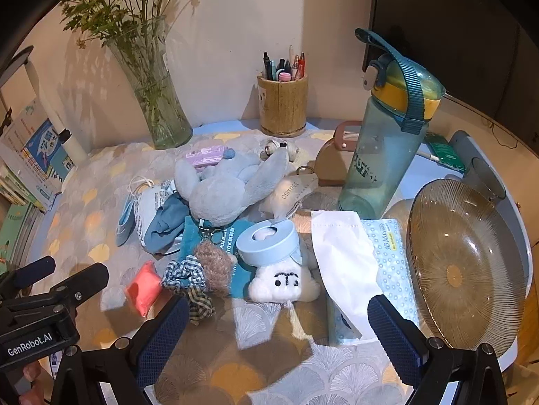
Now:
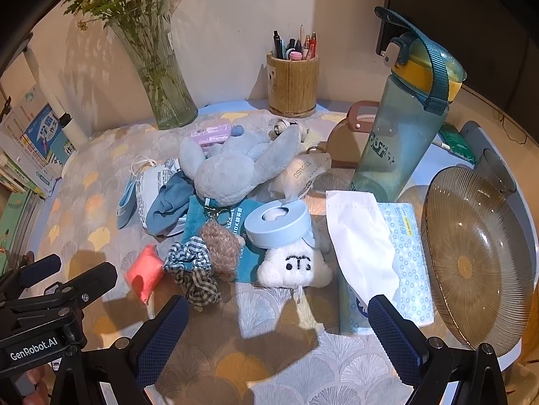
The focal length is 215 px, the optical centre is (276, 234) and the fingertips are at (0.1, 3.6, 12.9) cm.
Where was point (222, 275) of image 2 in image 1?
[216, 291]
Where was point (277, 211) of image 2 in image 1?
[267, 230]
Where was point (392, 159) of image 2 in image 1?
[374, 178]
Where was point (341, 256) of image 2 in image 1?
[325, 273]
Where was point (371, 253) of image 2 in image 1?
[355, 269]
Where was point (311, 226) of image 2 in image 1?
[299, 244]
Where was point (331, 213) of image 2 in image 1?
[316, 232]
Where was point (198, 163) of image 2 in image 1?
[193, 185]
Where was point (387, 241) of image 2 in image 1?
[371, 256]
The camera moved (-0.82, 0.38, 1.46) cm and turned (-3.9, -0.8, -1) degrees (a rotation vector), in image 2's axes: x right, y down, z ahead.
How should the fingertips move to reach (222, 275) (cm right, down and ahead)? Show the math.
Same point in image 1: (216, 291)
Lens distortion: small
Without the rotation = (216, 291) rotated by (3.9, 0.8, 1) degrees = (219, 274)
Shift in x = 219 - 222 = -3 px, too small to triangulate
Estimated depth ≈ 20.9 cm
Right of the camera ≈ -5.4 cm
Down from the camera ≈ 4.1 cm
From the fingertips = (right, down, depth) - fingertips = (-5.4, 4.1, 20.9) - (0.1, 3.6, 12.9) = (-5.5, 0.5, 8.0) cm
Would closing now pinch that exact spot? no
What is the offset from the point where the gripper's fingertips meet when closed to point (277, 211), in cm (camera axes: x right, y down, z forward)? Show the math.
Same point in image 1: (267, 230)
Lens distortion: small
Without the rotation = (267, 230) rotated by (3.9, 0.8, 1) degrees = (270, 215)
Shift in x = 270 - 277 = -7 px, too small to triangulate
Estimated depth ≈ 22.5 cm
Right of the camera = (x - centre x) * depth / focal length = (277 - 276) * 22.5 / 215 = 0.1 cm
Down from the camera = (y - centre y) * depth / focal length = (211 - 234) * 22.5 / 215 = -2.4 cm
From the fingertips = (right, down, depth) - fingertips = (0.1, -2.4, 22.5) - (0.1, 3.6, 12.9) = (0.0, -6.0, 9.6) cm
Would closing now pinch that exact spot? no
